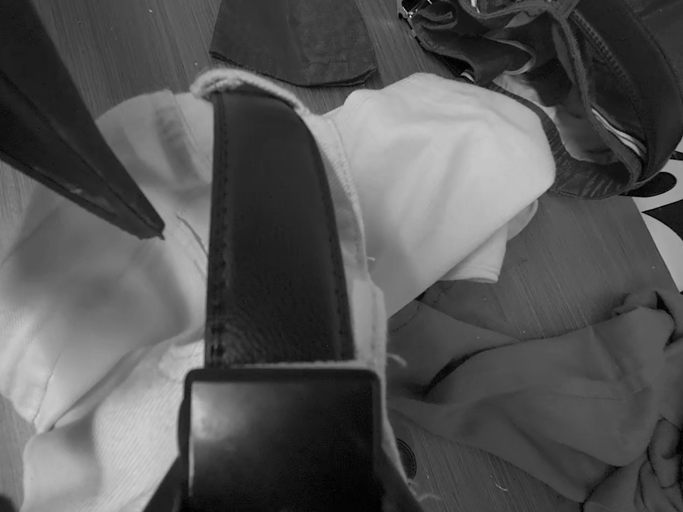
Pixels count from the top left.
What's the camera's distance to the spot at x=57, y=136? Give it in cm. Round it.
7
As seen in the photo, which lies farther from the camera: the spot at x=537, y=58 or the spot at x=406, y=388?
spot at x=537, y=58
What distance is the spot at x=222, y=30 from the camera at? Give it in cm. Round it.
32
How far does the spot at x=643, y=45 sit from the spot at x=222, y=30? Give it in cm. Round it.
34
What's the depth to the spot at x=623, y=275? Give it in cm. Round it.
43
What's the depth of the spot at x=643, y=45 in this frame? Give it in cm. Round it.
29
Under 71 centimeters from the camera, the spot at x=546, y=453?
Yes.
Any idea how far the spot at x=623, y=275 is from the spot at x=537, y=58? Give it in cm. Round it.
24
